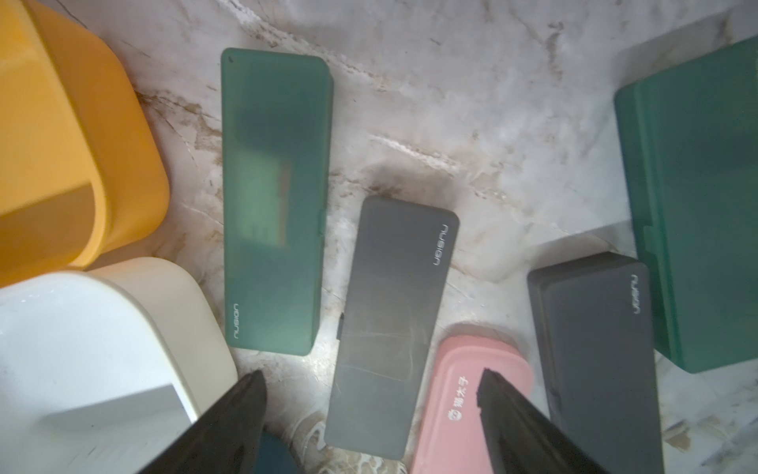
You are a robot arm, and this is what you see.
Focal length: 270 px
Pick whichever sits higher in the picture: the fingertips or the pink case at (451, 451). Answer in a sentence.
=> In the picture, the fingertips appear higher than the pink case at (451, 451).
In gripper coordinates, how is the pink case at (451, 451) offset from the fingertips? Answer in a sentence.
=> The fingertips need to go 2.6 in to the right, 6.8 in down and 2.6 in forward.
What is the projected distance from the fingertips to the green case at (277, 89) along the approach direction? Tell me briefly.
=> 5.1 in in the pointing direction.
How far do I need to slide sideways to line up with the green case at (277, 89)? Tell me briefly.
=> Approximately 2.5 in to the left.
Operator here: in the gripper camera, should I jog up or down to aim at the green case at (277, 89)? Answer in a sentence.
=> The gripper should go up.
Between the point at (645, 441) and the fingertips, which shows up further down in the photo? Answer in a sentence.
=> The point at (645, 441) is further down in the photo.
